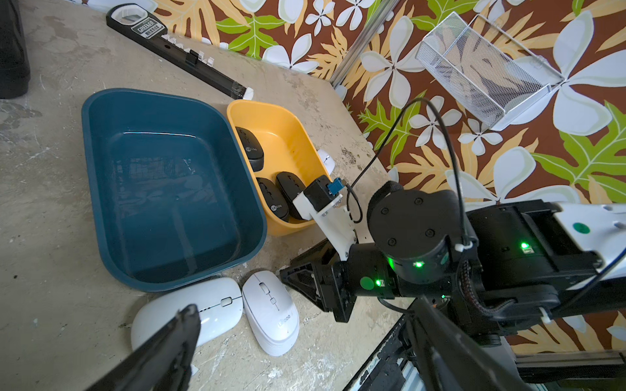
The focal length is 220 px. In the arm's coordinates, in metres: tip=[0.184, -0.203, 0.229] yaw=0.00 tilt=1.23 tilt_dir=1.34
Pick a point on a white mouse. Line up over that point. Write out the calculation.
White mouse: pixel (216, 304)
Spot straight below the gripper: (199, 358)
Gap right in the image ≈ -0.001 m
Gap up in the image ≈ 0.046 m
Image right, in the arm's axes = (cos(yaw), sin(yaw)) = (cos(0.00), sin(0.00)) = (1.000, 0.000)
Image up, in the arm's axes = (-sin(yaw), cos(yaw)) = (0.000, 1.000)
Move = gap right · image right + gap up · image up = -0.001 · (1.000, 0.000) + 0.046 · (0.000, 1.000) = (-0.001, 0.046) m
Goal = tip + move = (0.184, -0.203) + (-0.001, 0.046) = (0.183, -0.157) m
Length of the move = √((-0.001)² + 0.046²) = 0.046 m
Lined up to begin with (within 0.02 m)? 0.046 ≥ 0.02, so no
